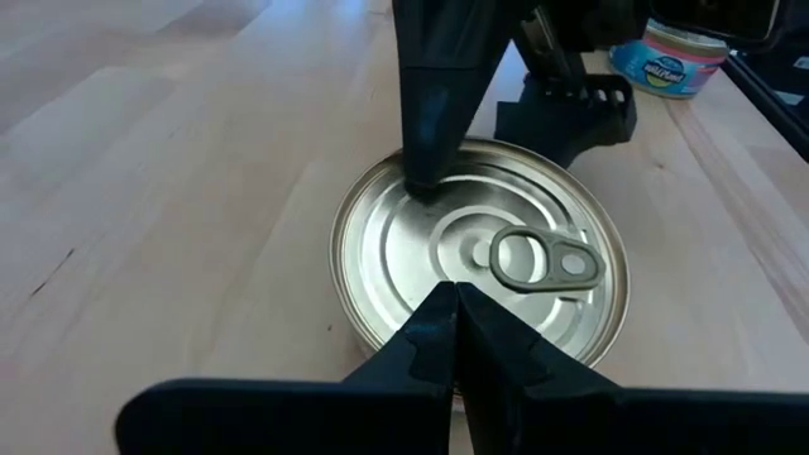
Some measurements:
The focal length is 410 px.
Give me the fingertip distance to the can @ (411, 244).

22 millimeters

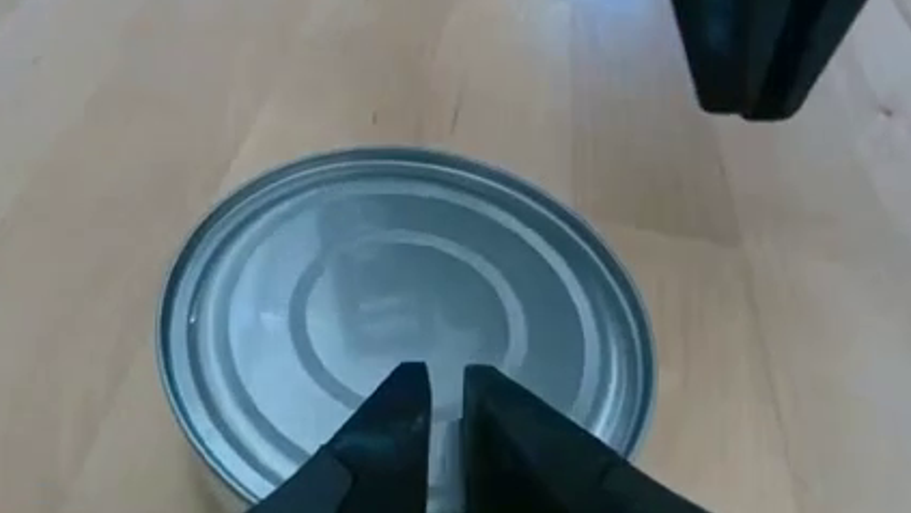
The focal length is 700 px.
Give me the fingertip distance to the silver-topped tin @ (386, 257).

27 millimeters

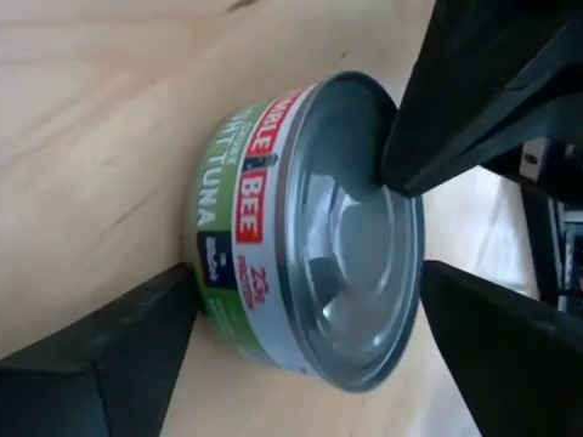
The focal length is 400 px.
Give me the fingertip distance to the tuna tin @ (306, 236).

24 millimeters

